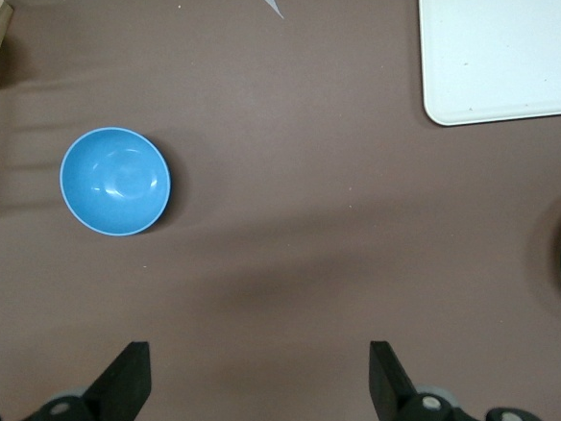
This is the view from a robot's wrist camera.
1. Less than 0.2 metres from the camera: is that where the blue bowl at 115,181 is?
No.
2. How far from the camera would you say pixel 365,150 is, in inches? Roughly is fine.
About 20 inches.
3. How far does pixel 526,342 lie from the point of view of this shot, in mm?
About 556 millimetres.
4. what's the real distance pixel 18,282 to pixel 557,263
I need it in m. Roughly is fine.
About 0.78 metres.
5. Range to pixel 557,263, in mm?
About 539 millimetres.
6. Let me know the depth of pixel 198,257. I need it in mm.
About 528 millimetres.
